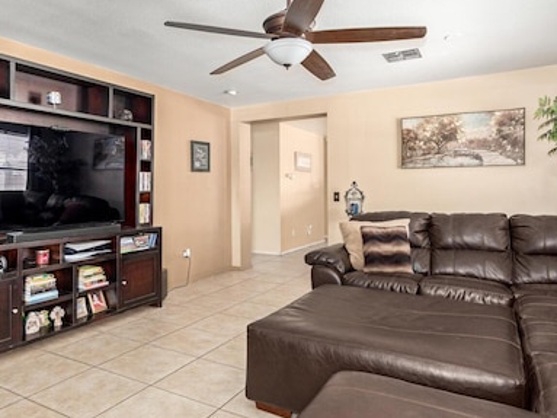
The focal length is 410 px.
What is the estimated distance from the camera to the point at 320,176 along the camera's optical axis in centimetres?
931

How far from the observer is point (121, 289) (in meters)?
3.55

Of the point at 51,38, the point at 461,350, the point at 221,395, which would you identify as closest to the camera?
the point at 461,350

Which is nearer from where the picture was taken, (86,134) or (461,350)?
(461,350)

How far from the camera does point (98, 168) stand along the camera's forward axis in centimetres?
344

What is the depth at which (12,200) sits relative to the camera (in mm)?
2763

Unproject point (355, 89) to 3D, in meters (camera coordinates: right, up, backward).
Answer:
(0.90, 1.46, -5.04)

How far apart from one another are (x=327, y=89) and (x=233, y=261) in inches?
109

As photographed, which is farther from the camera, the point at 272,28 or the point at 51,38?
the point at 51,38

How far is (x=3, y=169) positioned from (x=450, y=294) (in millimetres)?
3319

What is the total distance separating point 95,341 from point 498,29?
3949 mm

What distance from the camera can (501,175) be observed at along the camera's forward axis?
15.2 ft

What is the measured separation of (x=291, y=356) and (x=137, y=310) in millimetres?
2310

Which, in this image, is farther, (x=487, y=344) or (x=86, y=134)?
(x=86, y=134)

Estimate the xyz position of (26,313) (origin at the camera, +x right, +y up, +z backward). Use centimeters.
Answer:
(-188, -78, -284)

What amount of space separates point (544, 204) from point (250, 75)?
3249 millimetres

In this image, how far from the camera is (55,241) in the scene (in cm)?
294

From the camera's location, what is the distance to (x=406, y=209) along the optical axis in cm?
500

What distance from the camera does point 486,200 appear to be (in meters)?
4.72

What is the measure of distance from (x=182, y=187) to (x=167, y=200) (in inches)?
12.4

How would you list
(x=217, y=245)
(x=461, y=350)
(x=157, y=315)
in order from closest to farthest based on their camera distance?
1. (x=461, y=350)
2. (x=157, y=315)
3. (x=217, y=245)

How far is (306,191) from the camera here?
851 centimetres

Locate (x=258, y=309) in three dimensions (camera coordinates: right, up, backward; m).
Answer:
(-0.23, -0.98, -4.10)
